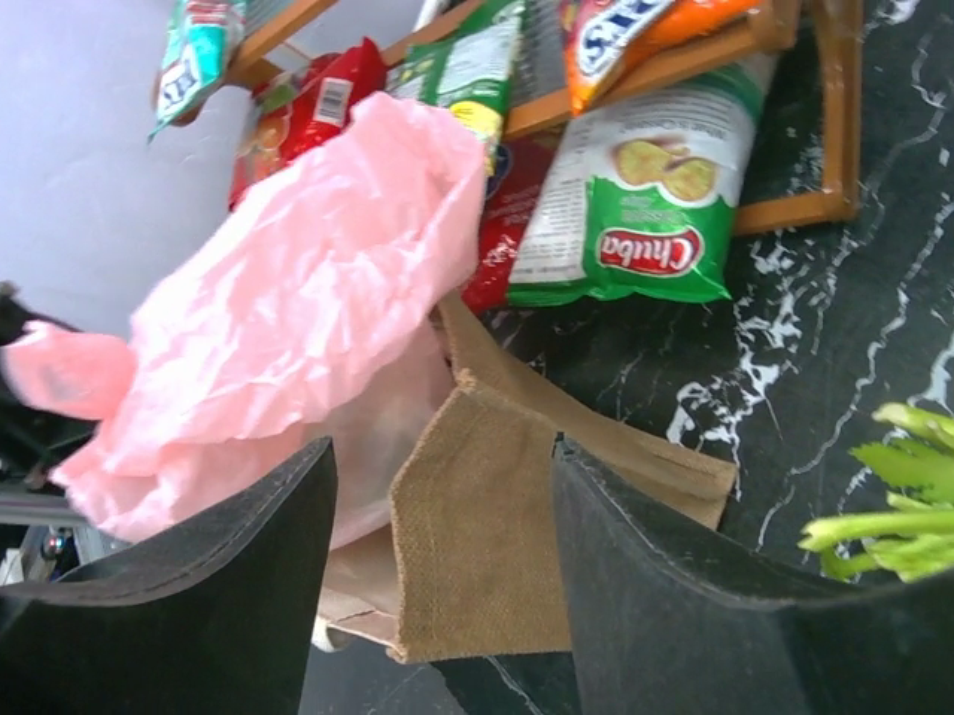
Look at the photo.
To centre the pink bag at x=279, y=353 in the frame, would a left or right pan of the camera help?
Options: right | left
left
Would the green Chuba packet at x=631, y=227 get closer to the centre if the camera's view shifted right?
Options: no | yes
yes
